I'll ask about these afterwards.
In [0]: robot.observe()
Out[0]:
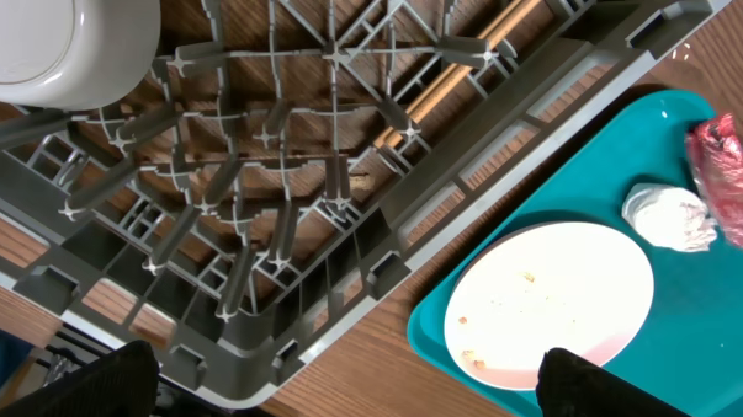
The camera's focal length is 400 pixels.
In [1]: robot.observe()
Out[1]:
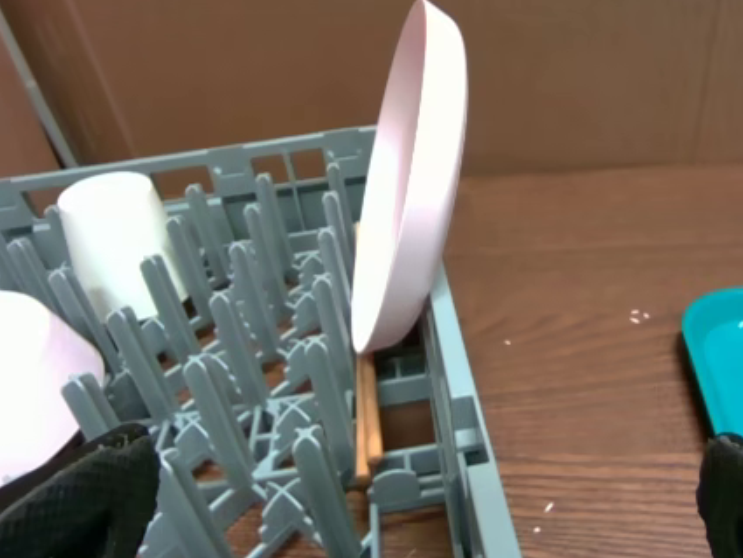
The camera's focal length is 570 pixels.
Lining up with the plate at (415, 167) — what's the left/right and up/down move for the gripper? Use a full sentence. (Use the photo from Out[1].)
In its own frame, the gripper should go toward the plate at (415, 167) by 6 mm to the left and 6 mm up.

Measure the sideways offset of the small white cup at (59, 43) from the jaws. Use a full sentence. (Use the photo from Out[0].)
To line the gripper up with the small white cup at (59, 43), it needs to move 128 mm to the left.

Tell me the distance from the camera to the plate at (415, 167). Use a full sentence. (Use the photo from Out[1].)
The plate at (415, 167) is at a depth of 219 mm.

